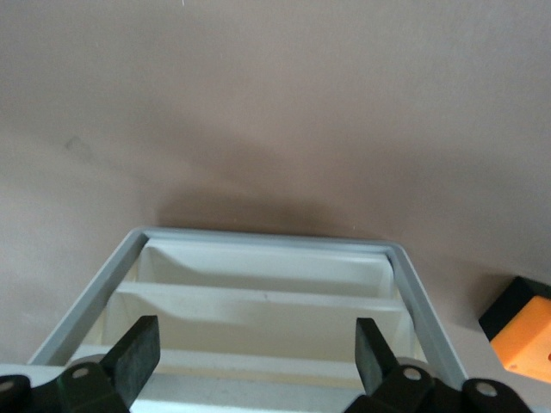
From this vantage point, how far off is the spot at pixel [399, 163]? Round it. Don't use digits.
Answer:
Thirty-one centimetres
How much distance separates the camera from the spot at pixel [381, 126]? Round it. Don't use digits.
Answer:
Thirty centimetres
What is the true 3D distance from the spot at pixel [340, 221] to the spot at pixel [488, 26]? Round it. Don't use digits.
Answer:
Twenty centimetres
